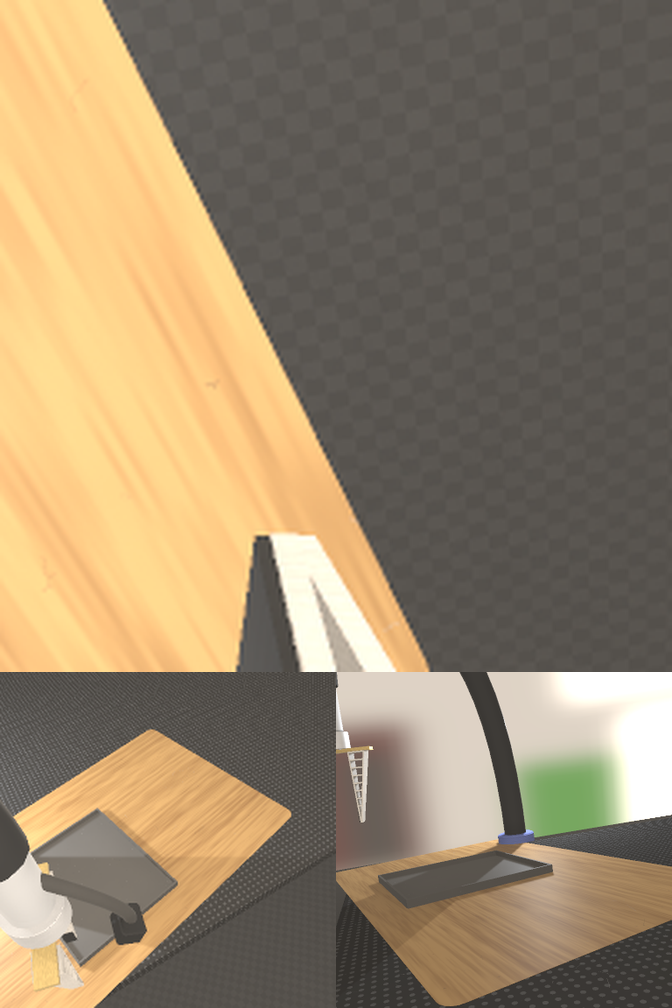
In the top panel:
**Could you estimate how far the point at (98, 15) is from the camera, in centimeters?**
18.5 cm

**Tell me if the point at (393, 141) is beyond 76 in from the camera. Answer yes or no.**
no

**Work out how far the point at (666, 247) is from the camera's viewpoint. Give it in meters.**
1.179 m

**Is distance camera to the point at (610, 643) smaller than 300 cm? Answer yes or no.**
yes

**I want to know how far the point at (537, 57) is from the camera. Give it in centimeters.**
103.9 cm

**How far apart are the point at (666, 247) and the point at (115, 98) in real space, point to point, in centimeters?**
103.8 cm

